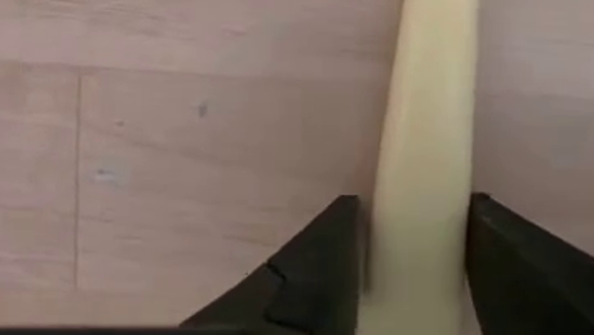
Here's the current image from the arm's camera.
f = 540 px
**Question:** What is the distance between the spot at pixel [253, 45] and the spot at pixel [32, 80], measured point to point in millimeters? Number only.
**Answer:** 39

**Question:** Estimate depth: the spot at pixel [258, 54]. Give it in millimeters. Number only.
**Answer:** 93

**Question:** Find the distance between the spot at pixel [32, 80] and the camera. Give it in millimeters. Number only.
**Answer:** 98

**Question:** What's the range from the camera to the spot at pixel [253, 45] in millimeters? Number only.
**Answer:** 93

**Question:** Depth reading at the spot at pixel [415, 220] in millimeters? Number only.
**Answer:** 96

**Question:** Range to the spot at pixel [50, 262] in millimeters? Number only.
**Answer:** 105

